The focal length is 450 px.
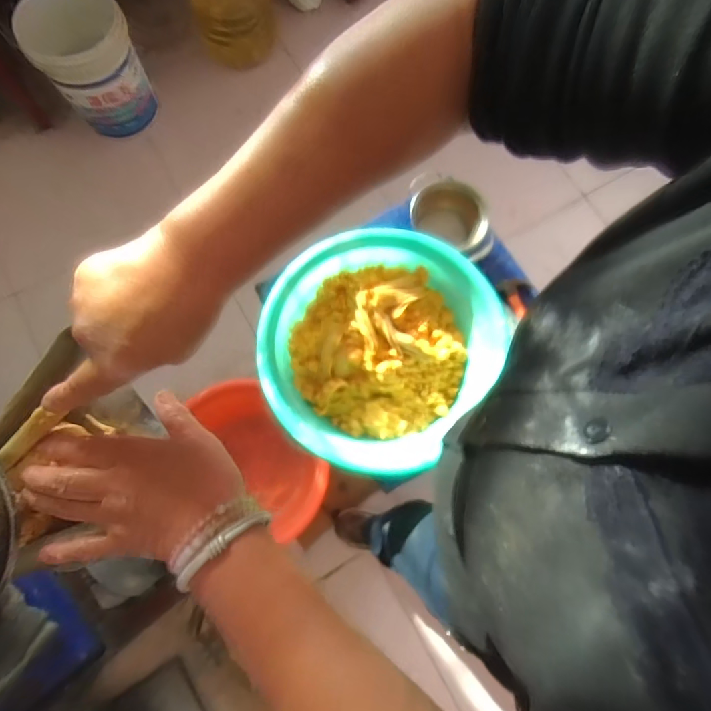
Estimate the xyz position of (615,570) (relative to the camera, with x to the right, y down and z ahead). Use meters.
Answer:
(0.095, 0.078, 0.163)

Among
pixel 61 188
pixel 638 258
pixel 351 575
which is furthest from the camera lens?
pixel 61 188

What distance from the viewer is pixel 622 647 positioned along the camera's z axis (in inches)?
6.02

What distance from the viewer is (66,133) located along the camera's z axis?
1684 millimetres

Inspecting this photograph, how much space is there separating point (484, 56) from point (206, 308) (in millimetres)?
201

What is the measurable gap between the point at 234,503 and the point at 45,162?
6.331 feet

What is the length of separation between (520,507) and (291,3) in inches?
86.56

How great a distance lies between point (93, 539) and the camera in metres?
0.314

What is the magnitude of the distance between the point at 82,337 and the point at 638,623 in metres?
0.294

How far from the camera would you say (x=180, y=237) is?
250mm

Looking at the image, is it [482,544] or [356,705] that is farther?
[356,705]

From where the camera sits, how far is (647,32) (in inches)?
7.17

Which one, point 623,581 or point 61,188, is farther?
point 61,188

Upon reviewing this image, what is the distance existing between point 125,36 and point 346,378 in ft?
4.752

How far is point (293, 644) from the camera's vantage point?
26.2 centimetres

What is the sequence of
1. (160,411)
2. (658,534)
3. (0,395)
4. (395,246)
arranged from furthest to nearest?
1. (0,395)
2. (395,246)
3. (160,411)
4. (658,534)

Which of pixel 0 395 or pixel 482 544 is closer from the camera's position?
pixel 482 544

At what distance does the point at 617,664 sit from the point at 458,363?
74.0 cm

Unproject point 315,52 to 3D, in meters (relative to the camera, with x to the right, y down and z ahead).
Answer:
(-0.167, -1.270, 1.873)

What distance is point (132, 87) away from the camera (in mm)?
1553

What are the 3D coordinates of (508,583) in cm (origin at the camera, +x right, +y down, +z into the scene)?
(6.7, 10.0, 19.6)

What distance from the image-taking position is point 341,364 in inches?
34.35

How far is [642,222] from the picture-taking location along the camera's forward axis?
21.4 centimetres
